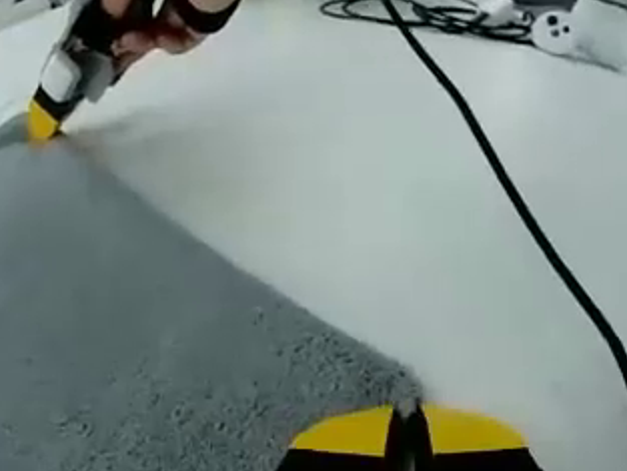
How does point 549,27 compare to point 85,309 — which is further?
point 549,27

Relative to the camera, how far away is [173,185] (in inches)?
8.78

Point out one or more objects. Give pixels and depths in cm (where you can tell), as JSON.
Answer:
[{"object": "grey towel", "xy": [61, 369]}, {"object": "white table", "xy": [381, 171], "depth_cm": 23.1}, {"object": "black cable", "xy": [545, 247]}]

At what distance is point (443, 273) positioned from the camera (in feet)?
0.565

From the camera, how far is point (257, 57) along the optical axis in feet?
1.249

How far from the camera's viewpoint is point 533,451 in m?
0.110

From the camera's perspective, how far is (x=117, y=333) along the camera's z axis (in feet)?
0.475

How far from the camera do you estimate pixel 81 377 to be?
0.427 ft

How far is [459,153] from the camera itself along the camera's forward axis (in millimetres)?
246

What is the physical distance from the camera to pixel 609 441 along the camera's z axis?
10.6cm

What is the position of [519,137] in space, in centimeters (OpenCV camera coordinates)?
(14.1, -6.9, 26.4)

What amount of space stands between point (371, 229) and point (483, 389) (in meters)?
0.090

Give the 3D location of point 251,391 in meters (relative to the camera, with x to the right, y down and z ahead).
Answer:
(-0.022, 0.049, 0.128)

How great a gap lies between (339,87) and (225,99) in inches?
3.53

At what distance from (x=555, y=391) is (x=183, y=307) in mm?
139

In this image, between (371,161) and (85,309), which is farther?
(371,161)

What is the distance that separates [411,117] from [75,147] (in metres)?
0.240

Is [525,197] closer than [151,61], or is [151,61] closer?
[525,197]
